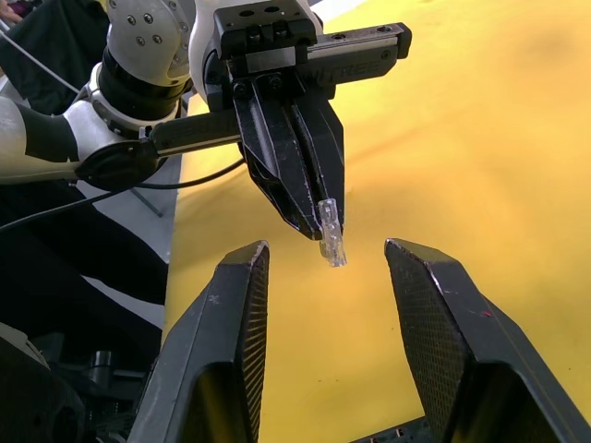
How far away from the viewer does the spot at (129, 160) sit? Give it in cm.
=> 30.8
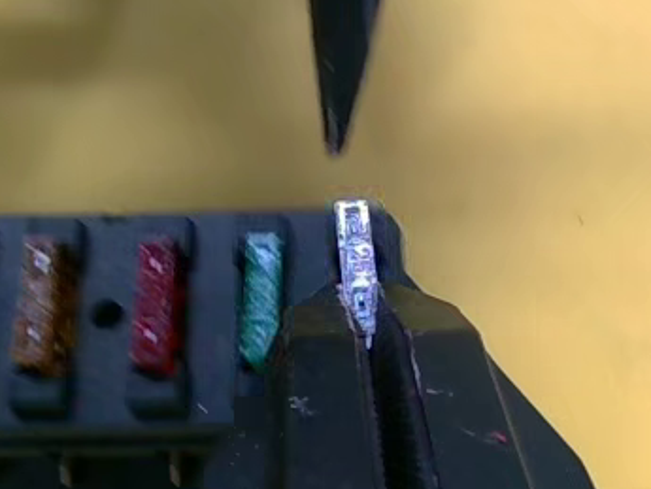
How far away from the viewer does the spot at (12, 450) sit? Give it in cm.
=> 12.2
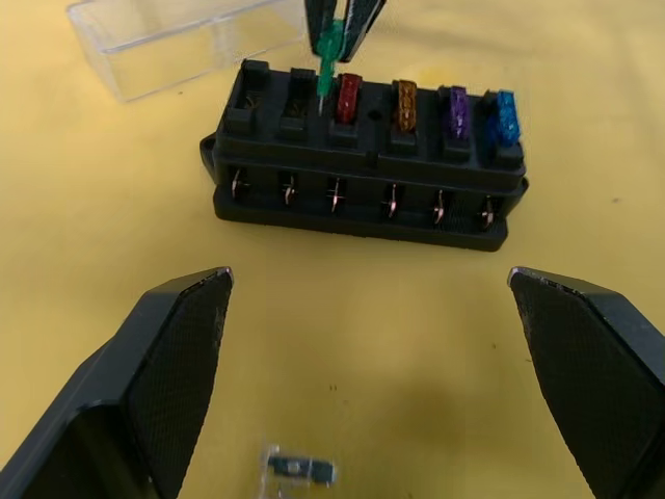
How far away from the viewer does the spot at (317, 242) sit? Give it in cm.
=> 13.5
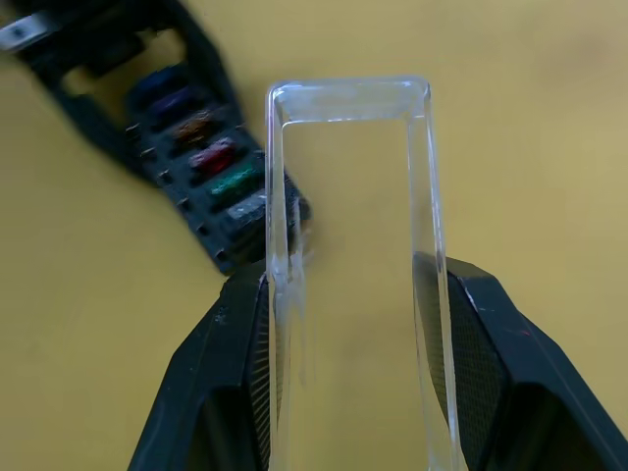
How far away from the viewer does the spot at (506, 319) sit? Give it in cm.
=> 6.7
